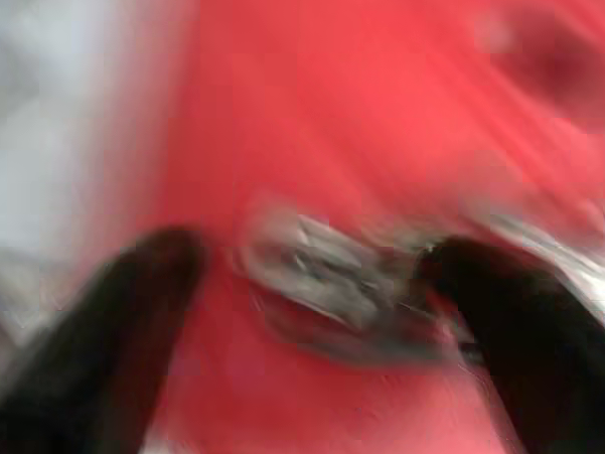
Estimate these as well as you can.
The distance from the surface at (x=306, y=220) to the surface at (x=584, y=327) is 6 centimetres.
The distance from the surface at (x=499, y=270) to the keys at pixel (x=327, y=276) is 4 centimetres.
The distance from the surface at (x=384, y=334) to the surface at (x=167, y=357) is 5 centimetres.
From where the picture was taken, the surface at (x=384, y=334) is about 9 centimetres away.
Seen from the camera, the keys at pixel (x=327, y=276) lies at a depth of 10 centimetres.
